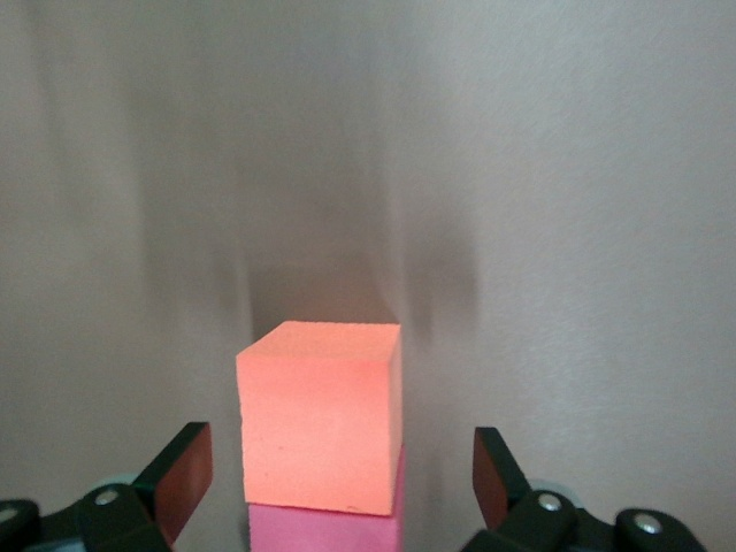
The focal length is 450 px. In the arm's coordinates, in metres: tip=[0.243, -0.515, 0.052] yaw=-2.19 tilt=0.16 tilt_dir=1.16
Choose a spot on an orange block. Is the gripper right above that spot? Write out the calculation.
Orange block: pixel (322, 413)
Spot straight below the gripper: (346, 443)
Error right in the picture ≈ -0.008 m
Error up in the picture ≈ 0.011 m
Picture right, in the arm's axes = (cos(yaw), sin(yaw)) = (cos(-2.19), sin(-2.19)) = (-0.580, -0.814)
Picture up, in the arm's axes = (-sin(yaw), cos(yaw)) = (0.814, -0.580)
Move = error right × picture right + error up × picture up = -0.008 × (-0.580, -0.814) + 0.011 × (0.814, -0.580) = (0.014, 0.000) m
Goal = tip + move = (0.243, -0.515) + (0.014, 0.000) = (0.257, -0.515) m
Distance to move = √(0.014² + 0.000²) = 0.014 m
Lined up (within 0.02 m)? 0.014 < 0.02, so yes
